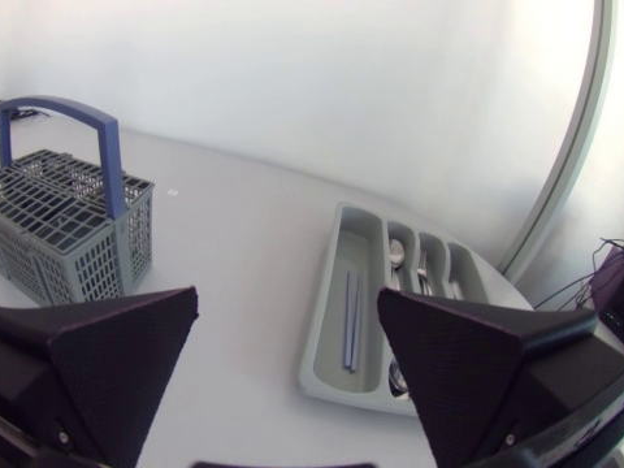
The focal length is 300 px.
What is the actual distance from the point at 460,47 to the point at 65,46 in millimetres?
1170

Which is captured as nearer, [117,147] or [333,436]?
[117,147]

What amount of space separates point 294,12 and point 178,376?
0.73 meters

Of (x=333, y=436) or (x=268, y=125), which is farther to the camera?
(x=268, y=125)

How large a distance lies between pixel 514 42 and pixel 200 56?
831mm

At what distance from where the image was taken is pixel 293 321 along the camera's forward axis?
347 millimetres

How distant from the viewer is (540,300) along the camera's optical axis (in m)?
0.98

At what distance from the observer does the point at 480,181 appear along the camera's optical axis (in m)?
0.74

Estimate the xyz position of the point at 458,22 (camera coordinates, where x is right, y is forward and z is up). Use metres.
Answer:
(0.374, 0.524, 0.510)

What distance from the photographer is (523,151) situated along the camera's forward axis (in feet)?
2.24

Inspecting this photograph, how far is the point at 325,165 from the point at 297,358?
21.61 inches

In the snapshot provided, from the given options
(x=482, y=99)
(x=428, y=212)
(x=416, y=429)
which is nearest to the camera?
(x=416, y=429)

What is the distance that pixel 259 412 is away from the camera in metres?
0.24

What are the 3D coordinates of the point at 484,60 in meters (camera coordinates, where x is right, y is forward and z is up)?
(0.453, 0.567, 0.433)

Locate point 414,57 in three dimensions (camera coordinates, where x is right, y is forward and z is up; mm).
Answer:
(253, 590, 417)

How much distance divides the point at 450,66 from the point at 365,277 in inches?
22.05

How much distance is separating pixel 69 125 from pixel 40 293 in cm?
74.8

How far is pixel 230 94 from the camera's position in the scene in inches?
26.01

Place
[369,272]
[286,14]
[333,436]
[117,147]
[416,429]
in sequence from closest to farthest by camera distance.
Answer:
[117,147] → [333,436] → [416,429] → [369,272] → [286,14]

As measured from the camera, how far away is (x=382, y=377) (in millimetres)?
271

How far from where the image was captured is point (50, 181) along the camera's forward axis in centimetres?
22.7

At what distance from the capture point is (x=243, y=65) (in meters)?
0.62

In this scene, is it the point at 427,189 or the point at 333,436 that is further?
the point at 427,189
